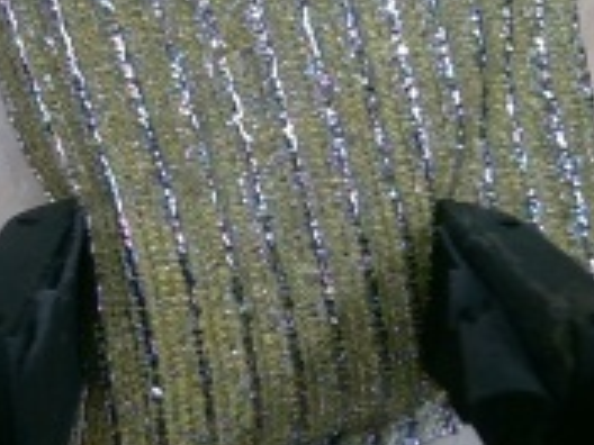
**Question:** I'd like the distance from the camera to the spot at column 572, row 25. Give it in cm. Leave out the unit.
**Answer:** 10.6

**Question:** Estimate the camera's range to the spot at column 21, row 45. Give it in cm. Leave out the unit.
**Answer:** 8.8

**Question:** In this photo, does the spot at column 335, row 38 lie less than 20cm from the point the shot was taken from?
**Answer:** yes

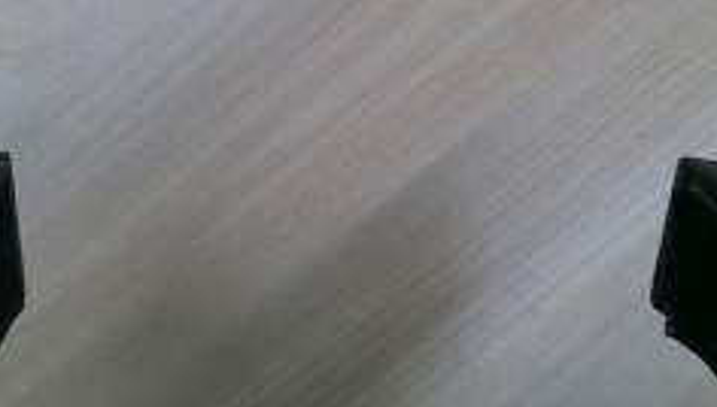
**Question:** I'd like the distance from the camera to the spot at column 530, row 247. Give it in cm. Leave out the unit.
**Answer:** 14.3

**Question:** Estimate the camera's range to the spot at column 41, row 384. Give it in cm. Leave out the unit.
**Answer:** 12.4

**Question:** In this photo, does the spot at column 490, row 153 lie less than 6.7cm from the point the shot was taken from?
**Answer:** no

